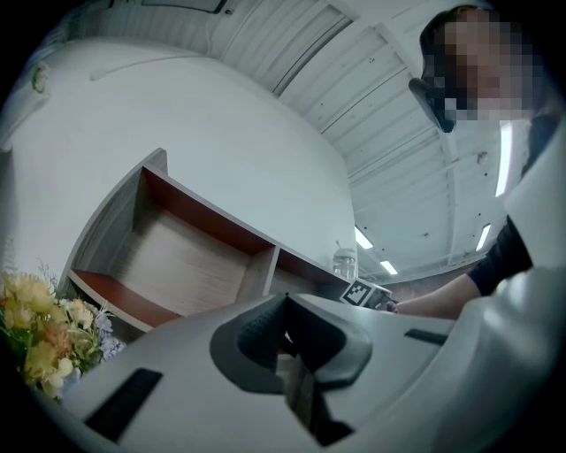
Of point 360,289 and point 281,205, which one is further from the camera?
point 281,205

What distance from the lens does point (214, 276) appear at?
283 millimetres

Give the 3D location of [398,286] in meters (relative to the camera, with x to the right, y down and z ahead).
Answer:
(3.894, 2.031, 3.410)

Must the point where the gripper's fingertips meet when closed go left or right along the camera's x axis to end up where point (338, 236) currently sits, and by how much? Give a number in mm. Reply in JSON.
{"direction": "right", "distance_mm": 293}

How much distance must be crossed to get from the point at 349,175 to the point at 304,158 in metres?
1.21

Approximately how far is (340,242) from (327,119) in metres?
1.35

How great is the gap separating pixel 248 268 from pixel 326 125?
1.62m

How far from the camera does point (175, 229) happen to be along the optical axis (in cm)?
26.1

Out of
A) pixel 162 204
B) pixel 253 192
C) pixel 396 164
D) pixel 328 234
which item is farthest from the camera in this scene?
pixel 396 164

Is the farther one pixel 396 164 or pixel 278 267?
pixel 396 164

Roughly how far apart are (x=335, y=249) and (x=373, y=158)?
148.9cm

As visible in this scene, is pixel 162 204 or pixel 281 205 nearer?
pixel 162 204

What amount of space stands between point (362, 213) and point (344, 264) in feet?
6.76

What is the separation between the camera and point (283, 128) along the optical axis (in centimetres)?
77.9

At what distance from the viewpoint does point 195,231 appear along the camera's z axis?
0.947 feet

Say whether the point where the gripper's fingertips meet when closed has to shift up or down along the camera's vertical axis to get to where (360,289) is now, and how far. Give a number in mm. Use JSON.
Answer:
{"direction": "down", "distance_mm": 81}

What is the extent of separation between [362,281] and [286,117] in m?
1.20

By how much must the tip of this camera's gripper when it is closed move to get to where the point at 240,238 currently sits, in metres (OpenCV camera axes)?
(-0.100, -0.026, 0.173)

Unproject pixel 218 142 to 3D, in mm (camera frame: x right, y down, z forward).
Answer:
(-236, -310, 424)

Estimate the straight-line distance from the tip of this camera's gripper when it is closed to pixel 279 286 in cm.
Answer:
30.4

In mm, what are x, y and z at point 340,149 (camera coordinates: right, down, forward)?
(699, -920, 1415)

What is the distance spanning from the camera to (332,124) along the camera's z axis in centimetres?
120.3

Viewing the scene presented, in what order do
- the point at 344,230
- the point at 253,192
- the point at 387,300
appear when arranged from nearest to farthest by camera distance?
the point at 387,300
the point at 253,192
the point at 344,230

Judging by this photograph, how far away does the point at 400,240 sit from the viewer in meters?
2.38

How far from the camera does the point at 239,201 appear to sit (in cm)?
39.8

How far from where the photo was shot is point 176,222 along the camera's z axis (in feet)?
0.88

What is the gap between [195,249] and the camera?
276 mm
